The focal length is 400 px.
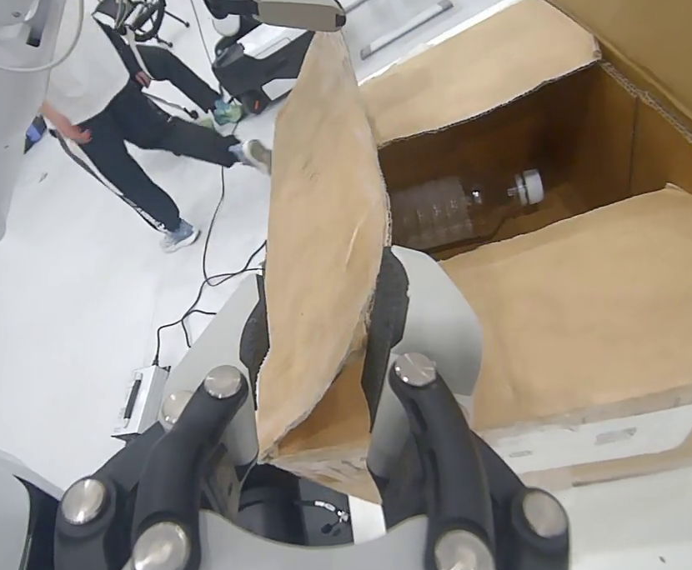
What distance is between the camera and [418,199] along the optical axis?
380 millimetres

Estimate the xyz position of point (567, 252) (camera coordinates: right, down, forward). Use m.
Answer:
(0.104, -0.015, 0.194)

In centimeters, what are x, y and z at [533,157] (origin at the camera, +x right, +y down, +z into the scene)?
(16.7, -11.4, 36.6)

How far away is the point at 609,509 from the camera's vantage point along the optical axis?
0.247m

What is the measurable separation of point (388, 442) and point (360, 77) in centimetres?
209.2

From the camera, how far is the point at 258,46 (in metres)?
1.957

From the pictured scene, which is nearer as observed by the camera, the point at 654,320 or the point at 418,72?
the point at 654,320

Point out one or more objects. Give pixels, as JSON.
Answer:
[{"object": "clear plastic bottle", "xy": [453, 206]}]

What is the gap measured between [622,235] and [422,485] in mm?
172

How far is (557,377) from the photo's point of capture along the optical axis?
0.154m

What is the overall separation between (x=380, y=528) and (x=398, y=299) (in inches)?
10.71

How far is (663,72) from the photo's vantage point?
21.4 cm

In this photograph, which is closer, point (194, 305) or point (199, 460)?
point (199, 460)

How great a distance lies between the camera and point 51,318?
6.976ft

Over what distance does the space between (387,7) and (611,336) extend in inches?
100.06

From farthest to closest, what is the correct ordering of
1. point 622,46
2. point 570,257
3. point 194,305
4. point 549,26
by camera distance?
point 194,305 > point 549,26 > point 622,46 > point 570,257

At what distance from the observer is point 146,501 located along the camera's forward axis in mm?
61

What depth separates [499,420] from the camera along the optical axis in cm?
15.3
